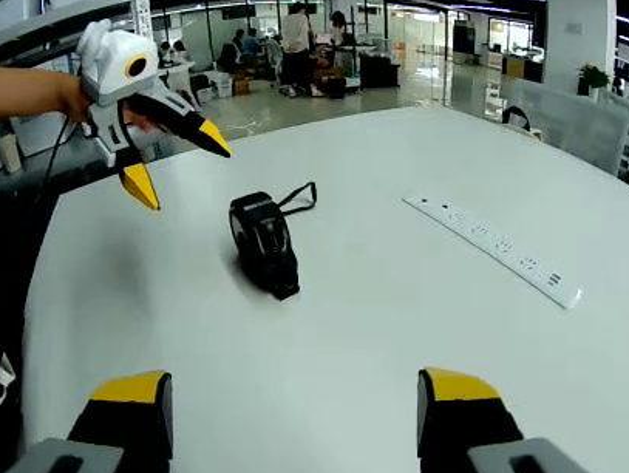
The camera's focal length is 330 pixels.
dist the point at x=478, y=186 to the point at x=297, y=95 (mm) = 4327
depth reading for the point at x=561, y=265 (mm) = 340
the point at x=254, y=8 / the point at x=305, y=20 distance (mm) = 1853
measured distance the point at x=248, y=365 to the point at x=561, y=265 (mm) = 397
the point at x=96, y=5 distance to camera (mm) = 676
farther object (the point at x=297, y=95 | the point at x=478, y=186) = point at x=297, y=95
camera depth of the point at x=254, y=8 (mm) = 4918
proximity winner the point at x=248, y=365 vs the point at x=305, y=20 = point at x=248, y=365
